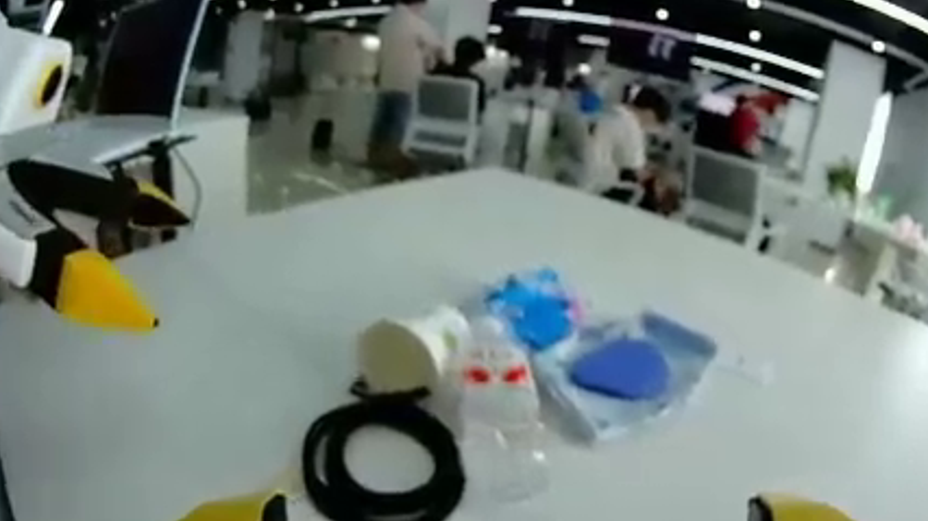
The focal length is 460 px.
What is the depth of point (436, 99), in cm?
271.8
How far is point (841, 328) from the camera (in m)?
0.644
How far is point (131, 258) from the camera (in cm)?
45.9
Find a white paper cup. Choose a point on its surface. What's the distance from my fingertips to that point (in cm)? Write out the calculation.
Where the fingertips would meet: at (551, 488), depth ≈ 12.8 cm
White paper cup: at (404, 354), depth ≈ 32.3 cm
Forward = object depth − fingertip depth = 32.3 − 12.8 = 19.5 cm
Right of the fingertips ≈ -8.9 cm
Down from the fingertips ≈ -1.6 cm
Total distance = √(forward² + right² + down²) = √(19.5² + (-8.9)² + (-1.6)²) = 21.5 cm
